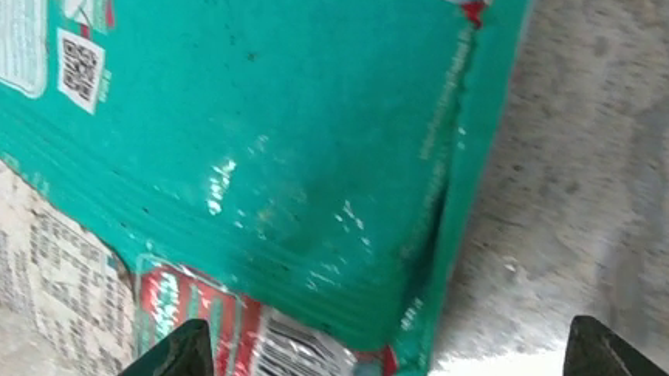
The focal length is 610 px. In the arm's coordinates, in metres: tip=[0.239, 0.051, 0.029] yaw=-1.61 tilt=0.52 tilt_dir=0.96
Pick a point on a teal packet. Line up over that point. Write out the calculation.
Teal packet: at (214, 42)
Spot straight below the gripper: (391, 349)
Offset right in the picture: about -0.025 m
Offset up in the picture: about 0.048 m
Picture right, in the arm's axes = (cos(yaw), sin(yaw)) = (cos(-1.61), sin(-1.61)) = (-0.039, -0.999)
Picture up, in the arm's axes = (-sin(yaw), cos(yaw)) = (0.999, -0.039)
Move = offset right * picture right + offset up * picture up = -0.025 * (-0.039, -0.999) + 0.048 * (0.999, -0.039) = (0.049, 0.023) m
Target = tip + move = (0.239, 0.051) + (0.049, 0.023) = (0.288, 0.074) m
Length of the move = sqrt(0.049^2 + 0.023^2) = 0.054 m
Lined up before the move (within 0.02 m)? 0.054 >= 0.02, so no
